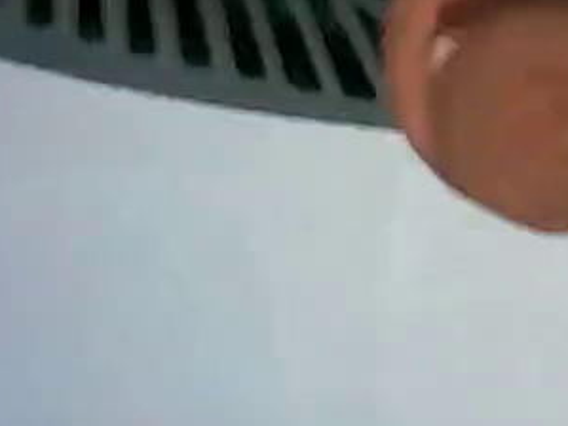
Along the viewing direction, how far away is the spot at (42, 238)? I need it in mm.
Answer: 247 millimetres
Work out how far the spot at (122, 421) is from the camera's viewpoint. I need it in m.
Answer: 0.236 metres
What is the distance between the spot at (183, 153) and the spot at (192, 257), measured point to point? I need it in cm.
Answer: 3.1 centimetres
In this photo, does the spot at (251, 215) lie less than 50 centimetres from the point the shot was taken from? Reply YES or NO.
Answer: YES
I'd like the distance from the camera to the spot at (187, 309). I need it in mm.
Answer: 246 millimetres
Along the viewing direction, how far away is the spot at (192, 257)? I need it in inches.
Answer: 9.8 inches
